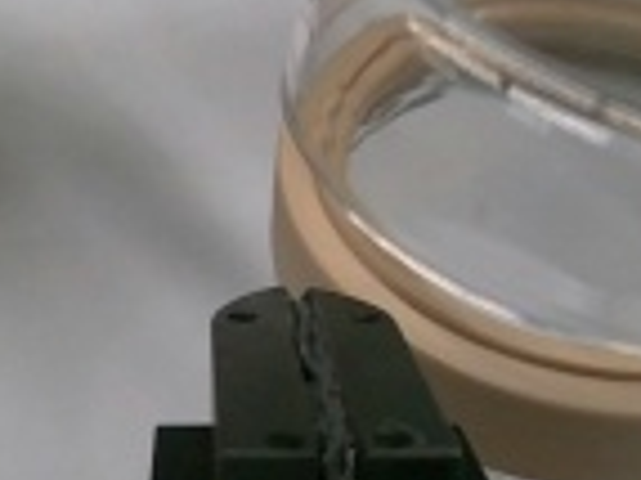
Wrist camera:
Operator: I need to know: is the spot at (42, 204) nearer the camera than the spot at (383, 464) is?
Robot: no
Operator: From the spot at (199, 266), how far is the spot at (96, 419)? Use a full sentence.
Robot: The real-world distance between the spot at (199, 266) and the spot at (96, 419) is approximately 4.8 centimetres.
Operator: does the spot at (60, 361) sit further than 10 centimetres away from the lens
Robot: yes
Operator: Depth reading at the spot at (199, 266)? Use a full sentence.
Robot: The camera sees the spot at (199, 266) at a depth of 23.6 centimetres.
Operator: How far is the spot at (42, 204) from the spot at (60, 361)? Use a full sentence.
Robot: The 3D distance between the spot at (42, 204) and the spot at (60, 361) comes to 5.0 centimetres.
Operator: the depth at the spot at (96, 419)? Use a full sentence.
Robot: From the look of it, the spot at (96, 419) is 20.5 centimetres from the camera.
